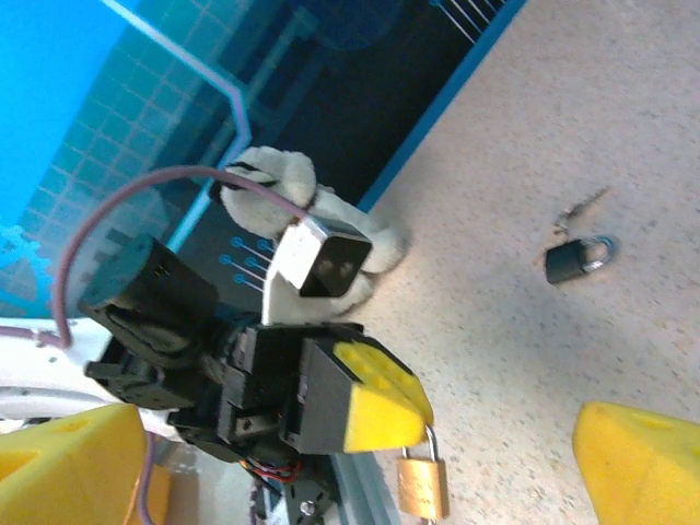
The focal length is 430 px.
- With a depth crop keeping only points farther than some threshold, which of the brass padlock at [421, 481] or the black padlock at [573, 260] could be kept while the other is removed?
- The black padlock
- If you listed the objects in the order a Hebrew reader scans a line, which comes last, the black padlock at [573, 260] or the plush toy at [279, 175]?
- The plush toy
- If the wrist camera were rolled a half turn about its viewing axis before the shot, which side of the plush toy at [279, 175] would the brass padlock at [421, 481] appear on, left or right?
- Left
- If I pad the canvas so the black padlock at [573, 260] ends up centred, which side needs no padding, right or left?
- Left
- To get the black padlock at [573, 260] sharp after focusing on the plush toy at [279, 175], would the focus have to move closer in?
- Yes
